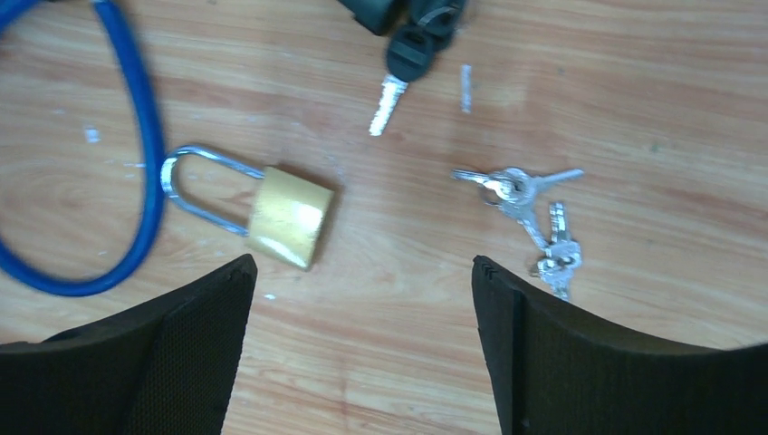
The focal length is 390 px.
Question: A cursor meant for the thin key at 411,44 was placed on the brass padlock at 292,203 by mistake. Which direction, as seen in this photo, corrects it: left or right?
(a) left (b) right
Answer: (b)

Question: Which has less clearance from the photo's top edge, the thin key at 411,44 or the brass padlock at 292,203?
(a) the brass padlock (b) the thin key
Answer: (b)

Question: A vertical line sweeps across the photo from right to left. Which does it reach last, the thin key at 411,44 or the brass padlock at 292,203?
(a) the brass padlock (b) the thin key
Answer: (a)

